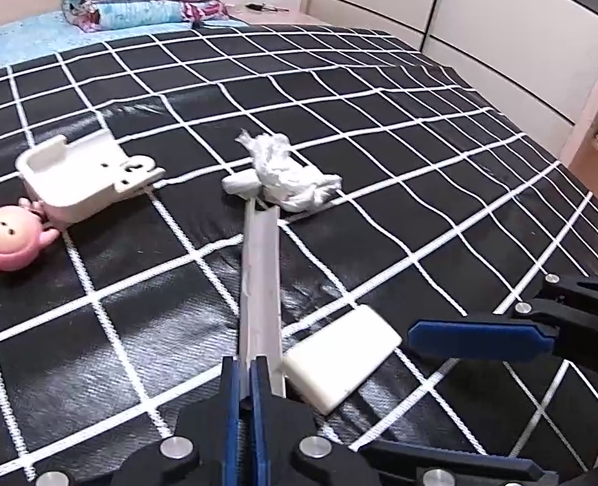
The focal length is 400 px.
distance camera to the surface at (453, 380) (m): 0.154
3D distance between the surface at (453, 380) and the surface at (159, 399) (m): 0.119
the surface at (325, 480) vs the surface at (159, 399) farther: surface at (159, 399)
